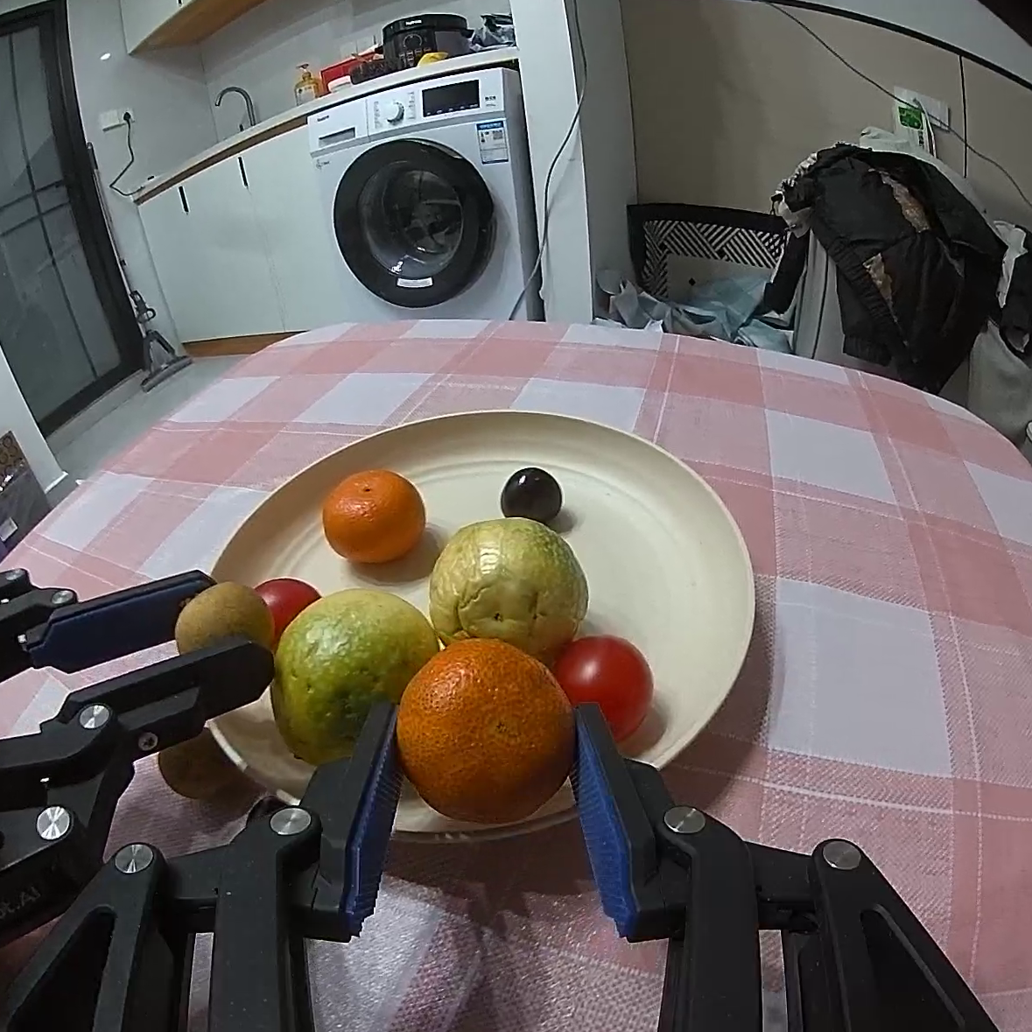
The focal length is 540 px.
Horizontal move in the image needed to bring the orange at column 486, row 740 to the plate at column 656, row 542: right.
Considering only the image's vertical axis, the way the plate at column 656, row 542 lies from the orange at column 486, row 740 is up.
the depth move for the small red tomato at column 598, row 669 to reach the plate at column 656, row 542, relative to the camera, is farther
